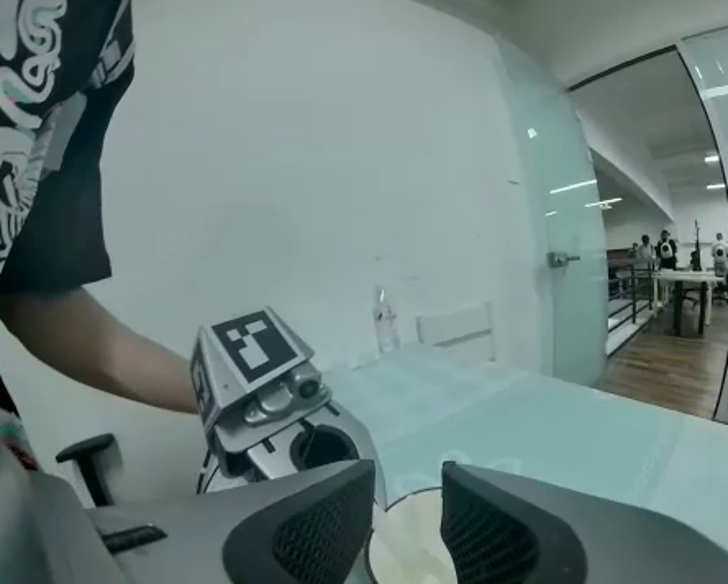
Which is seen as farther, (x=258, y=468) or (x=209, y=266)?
(x=209, y=266)

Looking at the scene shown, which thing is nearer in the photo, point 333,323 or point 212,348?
point 212,348

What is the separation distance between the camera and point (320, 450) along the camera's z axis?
0.185 m

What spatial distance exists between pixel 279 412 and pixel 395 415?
0.261 meters

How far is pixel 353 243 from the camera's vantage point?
0.767 metres

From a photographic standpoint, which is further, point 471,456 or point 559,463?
point 471,456

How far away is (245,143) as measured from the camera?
2.232 feet

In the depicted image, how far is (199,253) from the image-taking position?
0.636 metres

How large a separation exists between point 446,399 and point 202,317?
2.116ft

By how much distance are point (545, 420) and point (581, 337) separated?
120.6cm

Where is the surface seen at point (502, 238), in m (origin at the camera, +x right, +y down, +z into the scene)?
(0.574, -0.244, 0.952)

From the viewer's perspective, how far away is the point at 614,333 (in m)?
1.817

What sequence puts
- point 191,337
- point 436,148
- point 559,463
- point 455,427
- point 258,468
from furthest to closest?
point 436,148 → point 191,337 → point 455,427 → point 559,463 → point 258,468

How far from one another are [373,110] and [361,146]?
0.165 m

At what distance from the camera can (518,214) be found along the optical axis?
99.5 cm

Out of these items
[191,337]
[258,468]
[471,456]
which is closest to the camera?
[258,468]

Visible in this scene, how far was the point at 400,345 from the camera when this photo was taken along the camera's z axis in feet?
2.555

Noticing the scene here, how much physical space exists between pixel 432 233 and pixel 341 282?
1.195 feet

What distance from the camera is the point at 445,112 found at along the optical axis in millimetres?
898

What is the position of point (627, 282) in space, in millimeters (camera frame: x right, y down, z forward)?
(3319, -282, 2156)

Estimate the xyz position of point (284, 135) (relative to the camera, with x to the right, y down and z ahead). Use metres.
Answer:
(-0.249, -0.479, 0.715)

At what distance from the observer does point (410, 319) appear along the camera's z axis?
81.1cm

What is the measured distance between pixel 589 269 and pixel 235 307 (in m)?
1.652
